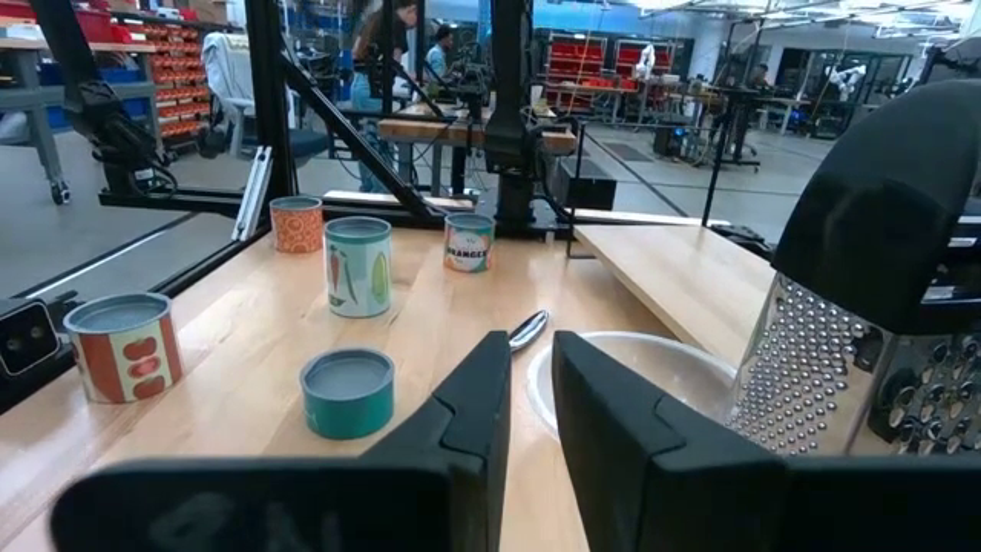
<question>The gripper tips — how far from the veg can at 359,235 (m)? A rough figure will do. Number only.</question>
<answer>0.43</answer>
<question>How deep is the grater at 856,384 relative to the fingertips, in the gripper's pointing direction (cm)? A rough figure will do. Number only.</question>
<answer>5</answer>
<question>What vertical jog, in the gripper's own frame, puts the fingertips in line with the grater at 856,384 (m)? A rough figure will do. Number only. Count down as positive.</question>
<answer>0.04</answer>
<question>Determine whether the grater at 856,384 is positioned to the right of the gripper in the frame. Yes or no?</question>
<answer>yes</answer>
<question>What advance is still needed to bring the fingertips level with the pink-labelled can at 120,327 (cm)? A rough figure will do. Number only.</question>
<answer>22</answer>
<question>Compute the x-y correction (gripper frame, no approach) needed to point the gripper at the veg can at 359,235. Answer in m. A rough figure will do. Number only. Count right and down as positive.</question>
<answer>-0.14, 0.08</answer>
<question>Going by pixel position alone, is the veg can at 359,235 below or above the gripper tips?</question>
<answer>above</answer>
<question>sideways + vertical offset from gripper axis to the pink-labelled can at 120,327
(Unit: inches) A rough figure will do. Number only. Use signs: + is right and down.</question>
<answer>-11, 4</answer>
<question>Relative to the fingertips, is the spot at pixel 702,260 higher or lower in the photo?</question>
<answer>higher</answer>
